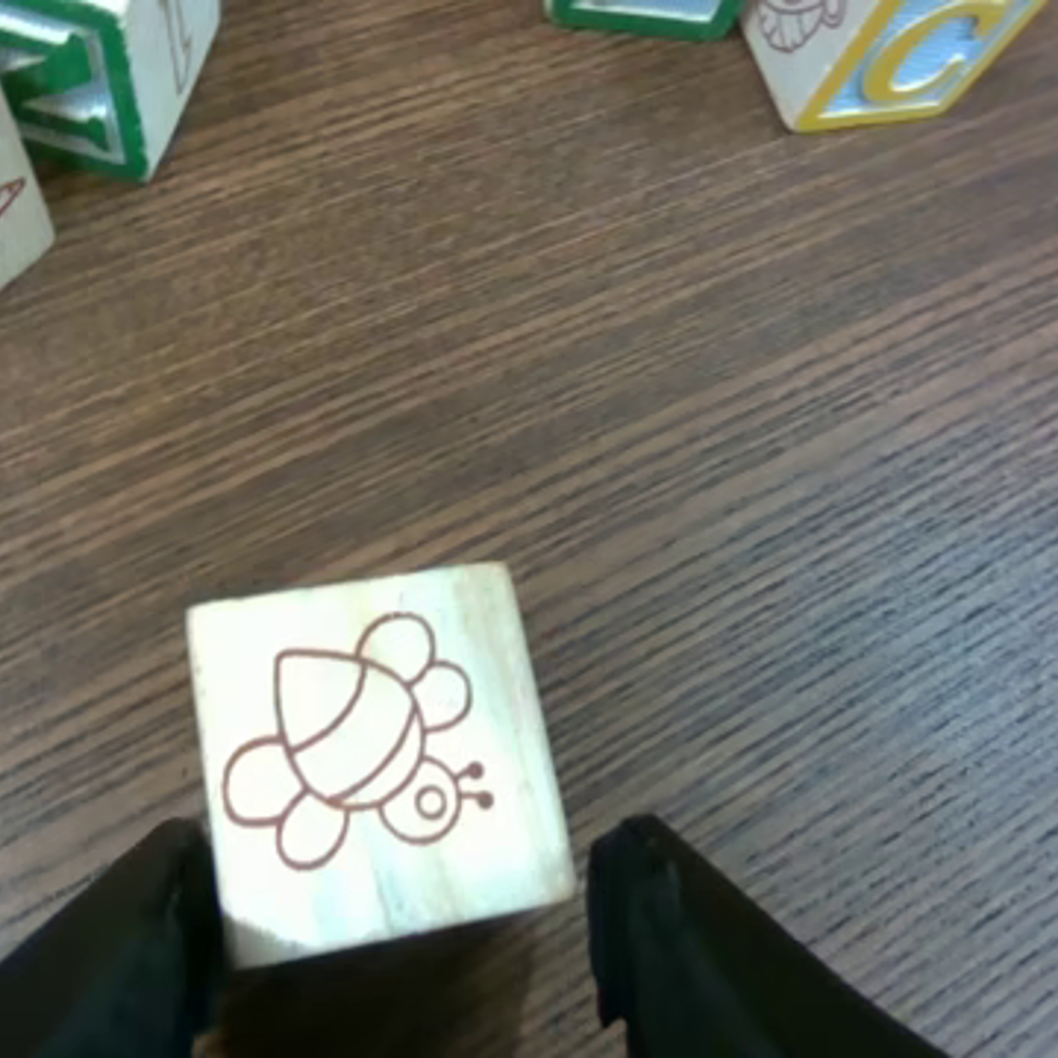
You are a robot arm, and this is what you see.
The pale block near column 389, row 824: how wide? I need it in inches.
1.2 in
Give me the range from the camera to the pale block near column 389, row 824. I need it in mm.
83 mm
